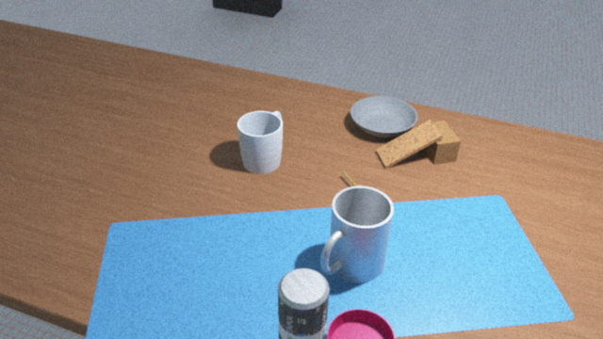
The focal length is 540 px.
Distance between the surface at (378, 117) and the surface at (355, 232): 41 cm
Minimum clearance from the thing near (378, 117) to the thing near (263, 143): 13 cm
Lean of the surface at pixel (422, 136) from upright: 62°
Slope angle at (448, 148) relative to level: 89°
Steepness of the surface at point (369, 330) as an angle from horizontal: 1°
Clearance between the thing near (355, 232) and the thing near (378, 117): 24 cm
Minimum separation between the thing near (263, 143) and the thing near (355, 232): 19 cm
